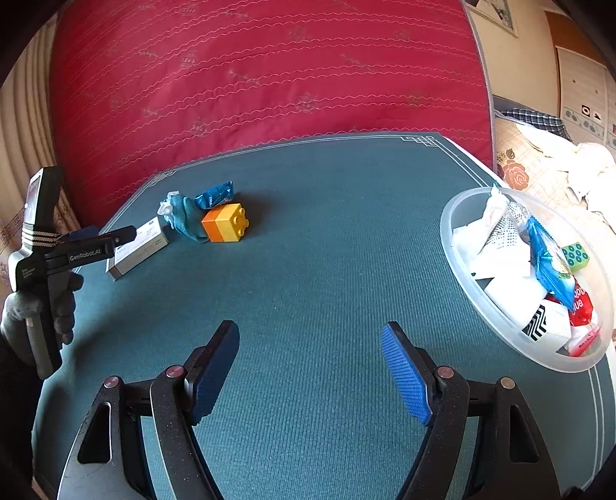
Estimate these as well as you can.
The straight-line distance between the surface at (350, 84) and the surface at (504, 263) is 60.7 cm.
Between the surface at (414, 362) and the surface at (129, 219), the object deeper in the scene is the surface at (129, 219).
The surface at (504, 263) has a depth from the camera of 13.5 cm.
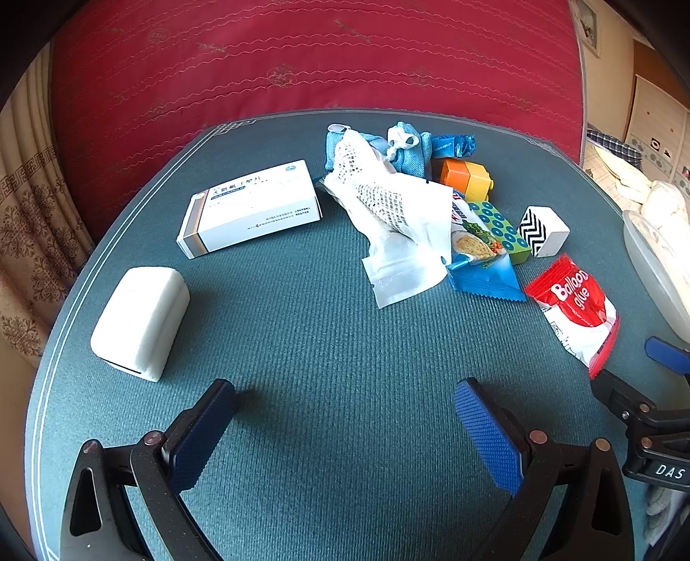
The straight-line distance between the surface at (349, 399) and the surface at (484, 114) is 72.4 cm.
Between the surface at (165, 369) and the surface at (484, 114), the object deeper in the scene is the surface at (484, 114).
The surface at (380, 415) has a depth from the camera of 11.0 cm.
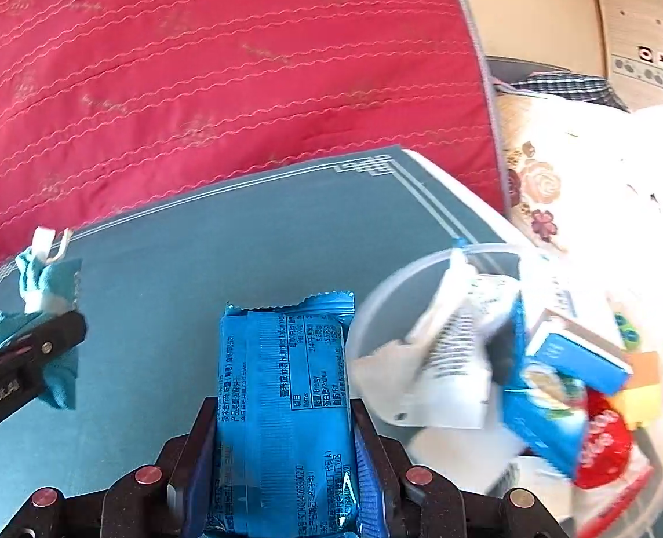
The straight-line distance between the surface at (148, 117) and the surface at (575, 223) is 96.8 cm.
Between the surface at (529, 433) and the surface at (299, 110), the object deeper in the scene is the surface at (299, 110).
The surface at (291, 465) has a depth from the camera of 8.8 cm.
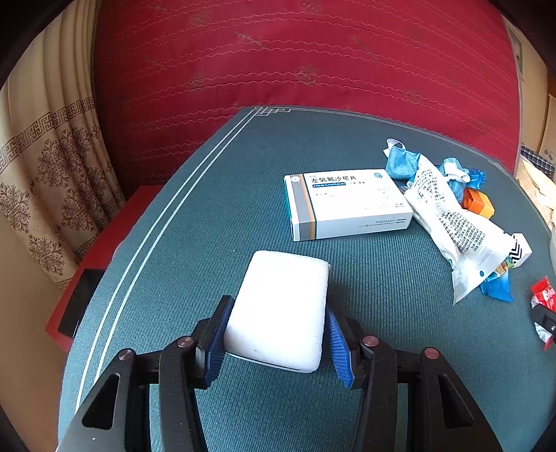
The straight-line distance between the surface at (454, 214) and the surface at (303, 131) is 27.1 cm.
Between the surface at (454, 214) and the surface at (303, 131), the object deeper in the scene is the surface at (303, 131).
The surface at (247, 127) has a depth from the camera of 33.6 cm.
